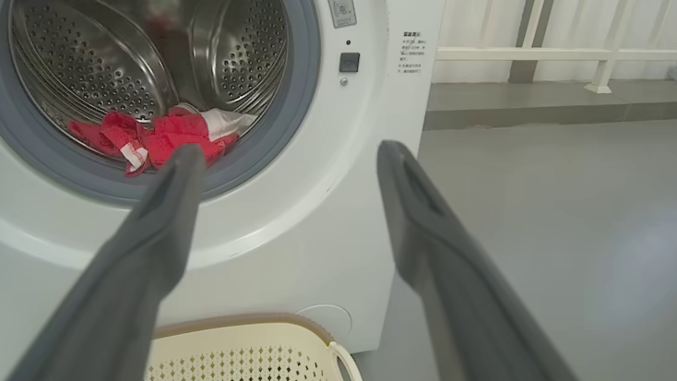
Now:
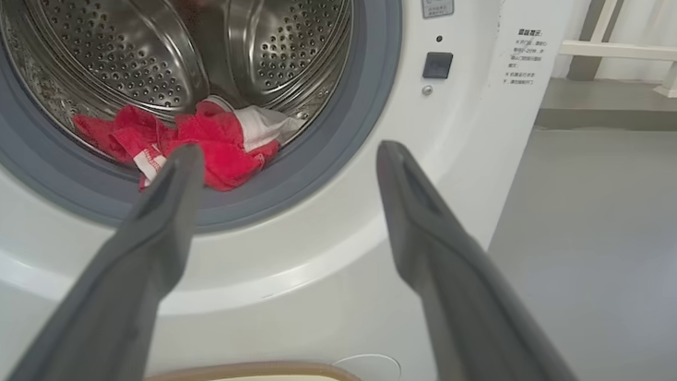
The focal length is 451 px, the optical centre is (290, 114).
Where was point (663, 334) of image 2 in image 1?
[584, 288]
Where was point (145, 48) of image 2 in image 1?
[120, 69]
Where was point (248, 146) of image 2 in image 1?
[212, 137]
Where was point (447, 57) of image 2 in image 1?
[356, 56]
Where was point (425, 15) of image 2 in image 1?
[335, 25]
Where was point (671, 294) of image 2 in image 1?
[592, 257]
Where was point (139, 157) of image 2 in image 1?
[125, 148]
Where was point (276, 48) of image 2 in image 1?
[235, 63]
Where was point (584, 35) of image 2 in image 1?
[518, 42]
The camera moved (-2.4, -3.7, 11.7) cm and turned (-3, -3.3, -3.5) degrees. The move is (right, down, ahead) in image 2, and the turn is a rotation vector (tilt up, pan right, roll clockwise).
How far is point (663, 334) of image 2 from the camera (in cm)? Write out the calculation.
In image 1: (584, 288)
Lens distortion: too large to triangulate
Depth by eye ≈ 71.9 cm
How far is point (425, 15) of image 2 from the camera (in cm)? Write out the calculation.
In image 1: (335, 25)
Lens distortion: small
Without the rotation = (335, 25) rotated by (3, 3.3, 3.5) degrees = (368, 3)
Parallax in x = 368 - 425 = -57 px
Pixels from centre = 368 - 290 = 78 px
Depth = (focal length · move right - pixels from centre · move ahead) / parallax = (451 · (-2.4) - 78 · 11.7) / (-57) = (-1082.4 - 912.6) / (-57) = -1995 / (-57) = 35.0 cm
